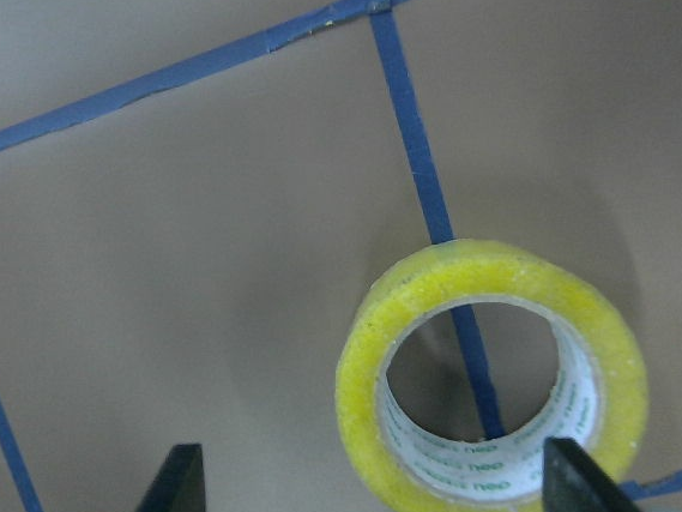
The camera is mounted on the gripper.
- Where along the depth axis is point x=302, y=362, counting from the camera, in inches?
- 10.3 in from the camera.
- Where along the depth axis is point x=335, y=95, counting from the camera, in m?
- Close to 0.240 m.
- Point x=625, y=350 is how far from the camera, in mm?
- Around 198 mm.
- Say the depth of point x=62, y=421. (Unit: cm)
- Roughly 28.0 cm from the viewpoint.
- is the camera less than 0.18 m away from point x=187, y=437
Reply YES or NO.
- NO
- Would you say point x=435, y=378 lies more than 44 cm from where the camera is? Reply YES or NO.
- NO
